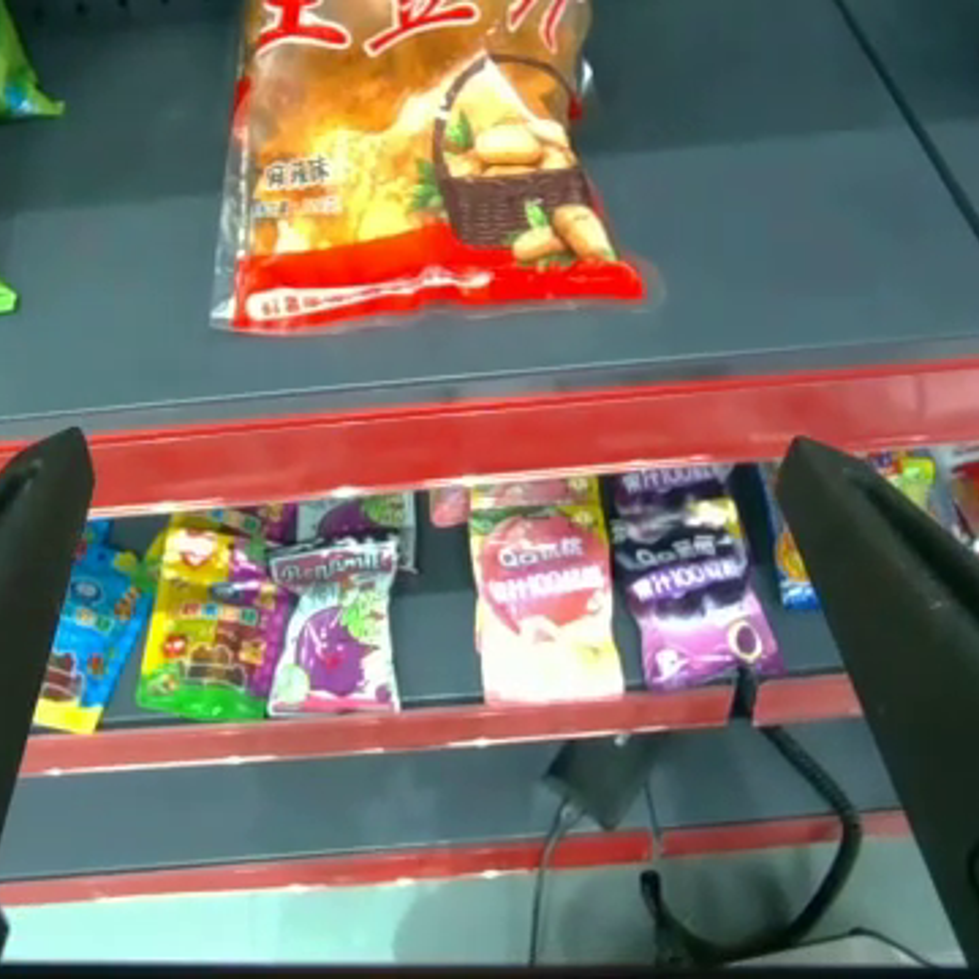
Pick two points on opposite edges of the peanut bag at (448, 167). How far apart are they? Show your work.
Physical size ≈ 14.8 cm
Edge pixels: (229, 167), (580, 167)
Apparent size = 580 - 229 = 351 px
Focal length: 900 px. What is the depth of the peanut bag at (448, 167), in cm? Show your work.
Distance from the camera = focal length * physical size / apparent size = 900 * 14.8 / 351 = 37.9 cm
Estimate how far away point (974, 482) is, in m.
0.752
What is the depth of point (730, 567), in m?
0.746
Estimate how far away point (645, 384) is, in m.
0.371
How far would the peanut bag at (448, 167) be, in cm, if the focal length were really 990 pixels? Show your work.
Distance from the camera = focal length * physical size / apparent size = 990 * 14.8 / 351 = 41.7 cm
